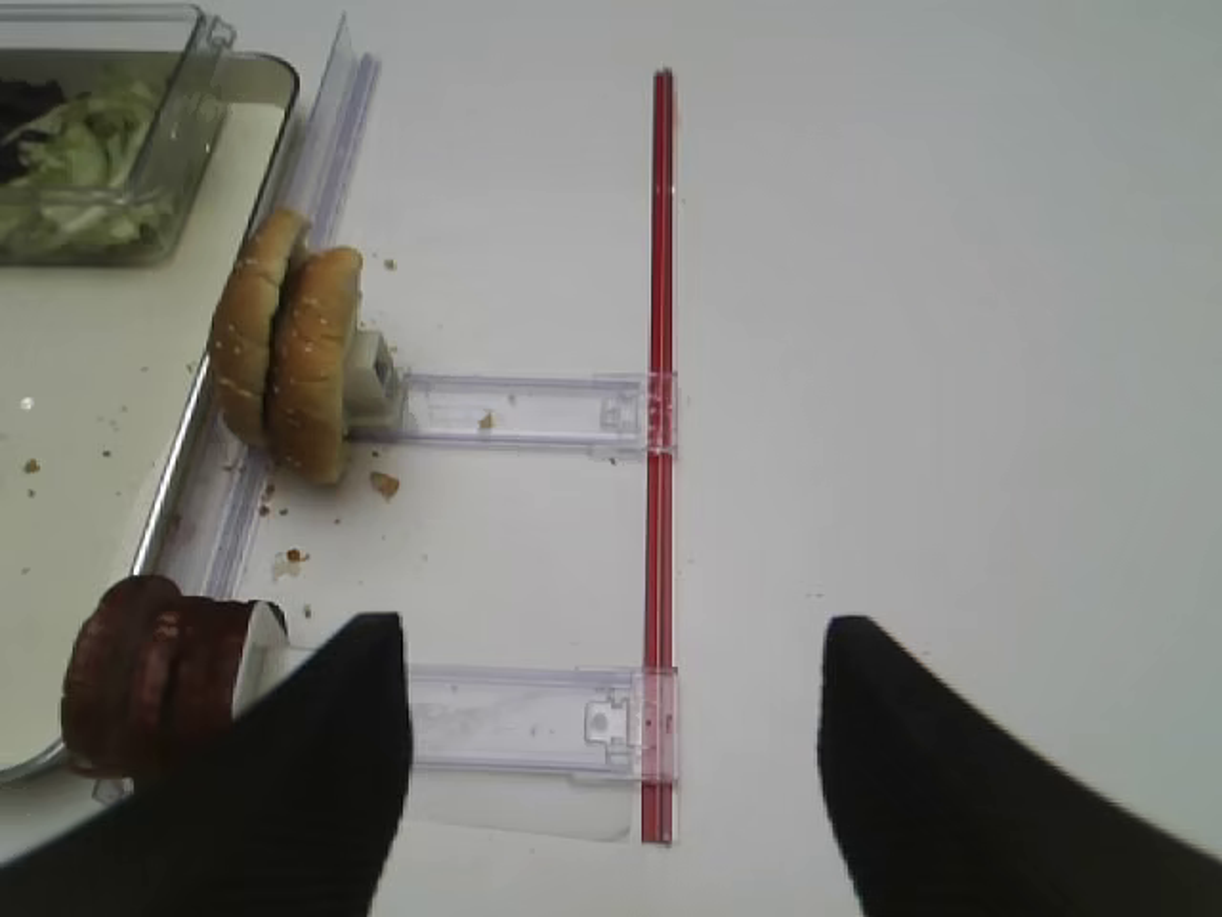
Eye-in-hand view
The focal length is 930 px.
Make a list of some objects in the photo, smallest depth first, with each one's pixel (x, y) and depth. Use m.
red strip: [655, 797], 0.312 m
brown bread bun: [243, 323], 0.314 m
brown bread bun: [316, 327], 0.320 m
clear plastic dispenser rail: [581, 725], 0.324 m
metal tray: [102, 417], 0.389 m
clear plastic dispenser rail: [619, 415], 0.394 m
green lettuce: [96, 138], 0.446 m
clear plastic container: [111, 117], 0.454 m
clear plastic dispenser rail: [319, 176], 0.467 m

